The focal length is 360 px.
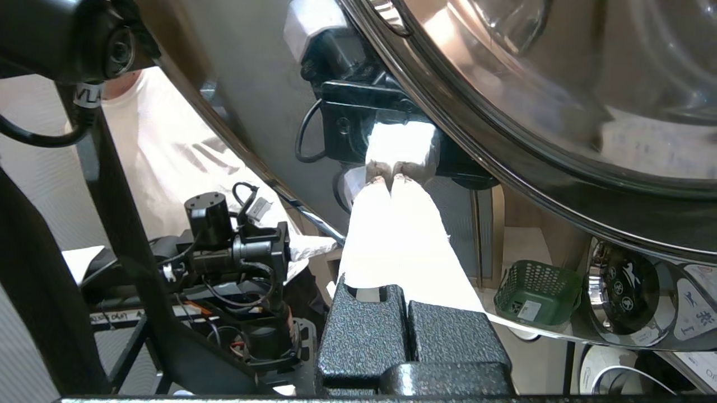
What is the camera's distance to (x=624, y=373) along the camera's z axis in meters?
0.763

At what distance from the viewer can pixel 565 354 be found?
1074mm

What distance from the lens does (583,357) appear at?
0.894m

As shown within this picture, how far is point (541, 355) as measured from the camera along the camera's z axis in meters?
1.181
